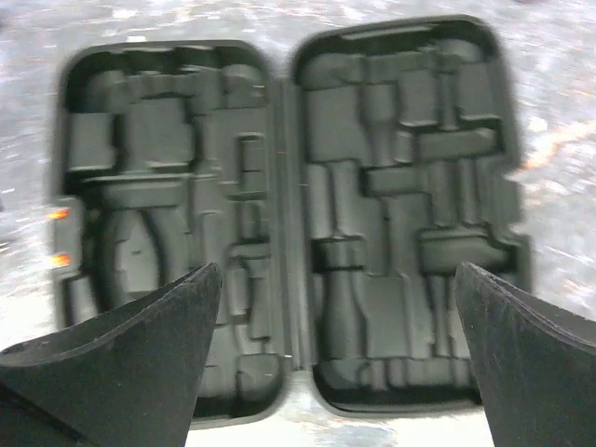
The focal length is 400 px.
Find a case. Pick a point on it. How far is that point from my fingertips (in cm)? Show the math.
Where the fingertips would meet: at (337, 271), depth ≈ 14.9 cm
Case: at (314, 177), depth ≈ 27.8 cm
Forward = object depth - fingertip depth = 27.8 - 14.9 = 12.9 cm
Right of the fingertips ≈ -1.7 cm
Down from the fingertips ≈ -5.0 cm
Total distance = sqrt(forward^2 + right^2 + down^2) = sqrt(12.9^2 + (-1.7)^2 + (-5.0)^2) = 13.9 cm
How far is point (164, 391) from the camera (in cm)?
10.2
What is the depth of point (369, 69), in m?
0.287
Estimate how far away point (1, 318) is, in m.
0.305
